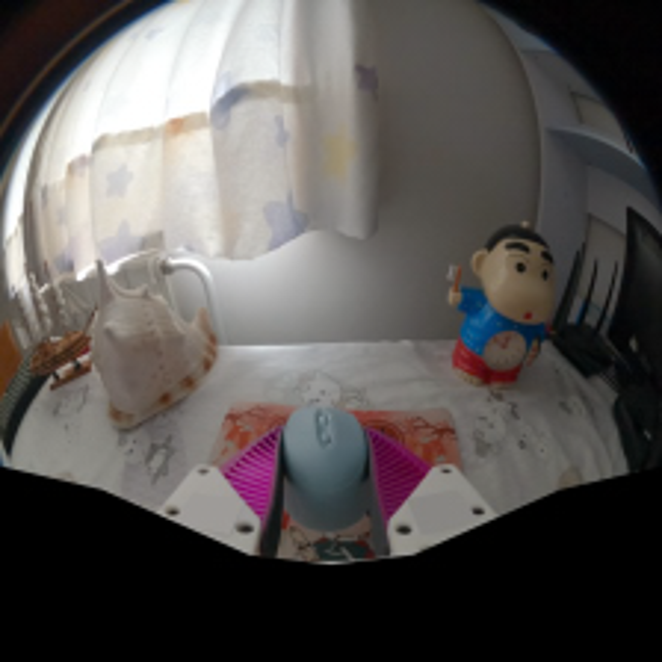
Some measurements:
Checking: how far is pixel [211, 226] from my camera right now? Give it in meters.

About 0.411 m.

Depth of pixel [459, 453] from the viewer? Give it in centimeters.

Its depth is about 23.1 cm.

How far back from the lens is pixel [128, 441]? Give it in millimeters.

212 mm or so.

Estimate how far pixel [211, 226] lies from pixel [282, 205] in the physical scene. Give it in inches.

Around 5.5 in.

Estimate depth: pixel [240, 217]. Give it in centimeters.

It's roughly 36.2 cm from the lens.

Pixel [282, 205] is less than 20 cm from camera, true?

no

